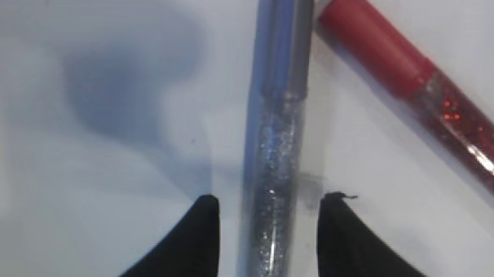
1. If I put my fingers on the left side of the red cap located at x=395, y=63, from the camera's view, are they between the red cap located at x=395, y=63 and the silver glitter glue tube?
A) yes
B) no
A
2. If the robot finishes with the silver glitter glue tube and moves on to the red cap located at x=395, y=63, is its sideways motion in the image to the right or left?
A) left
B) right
B
